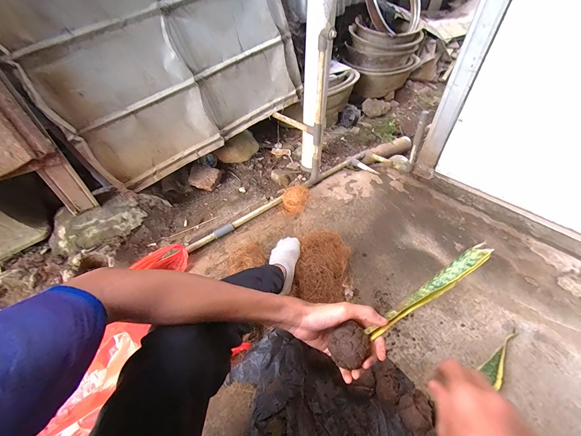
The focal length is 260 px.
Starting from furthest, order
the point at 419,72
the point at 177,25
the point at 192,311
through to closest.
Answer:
the point at 419,72
the point at 177,25
the point at 192,311

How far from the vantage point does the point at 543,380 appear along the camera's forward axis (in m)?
0.60

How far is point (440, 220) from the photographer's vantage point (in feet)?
3.20

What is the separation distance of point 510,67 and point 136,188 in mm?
1330

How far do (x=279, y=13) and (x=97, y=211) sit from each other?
38.60 inches

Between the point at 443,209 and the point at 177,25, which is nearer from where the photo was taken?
the point at 177,25

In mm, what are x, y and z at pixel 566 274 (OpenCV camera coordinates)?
(876, 178, 818)

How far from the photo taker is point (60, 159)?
761mm

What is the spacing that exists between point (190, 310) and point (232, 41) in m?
0.98

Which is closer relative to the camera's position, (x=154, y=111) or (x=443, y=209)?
(x=154, y=111)

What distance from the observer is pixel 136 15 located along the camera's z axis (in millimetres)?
780

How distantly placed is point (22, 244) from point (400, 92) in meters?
2.19

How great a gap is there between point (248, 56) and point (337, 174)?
0.60 metres

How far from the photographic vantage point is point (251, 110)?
1094mm

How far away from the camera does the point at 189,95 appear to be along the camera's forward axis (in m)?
0.90

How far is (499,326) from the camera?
69.8 cm

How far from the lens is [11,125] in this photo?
0.65 meters

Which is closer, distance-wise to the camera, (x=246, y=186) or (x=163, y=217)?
(x=163, y=217)

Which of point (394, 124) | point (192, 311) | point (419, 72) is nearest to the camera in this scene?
point (192, 311)

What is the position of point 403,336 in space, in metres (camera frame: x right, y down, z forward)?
(0.296, 0.311, 0.676)

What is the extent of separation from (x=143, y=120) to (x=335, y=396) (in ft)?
3.24

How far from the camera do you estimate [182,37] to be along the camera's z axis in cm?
80.7

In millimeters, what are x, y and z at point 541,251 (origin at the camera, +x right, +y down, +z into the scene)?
(857, 114, 881)
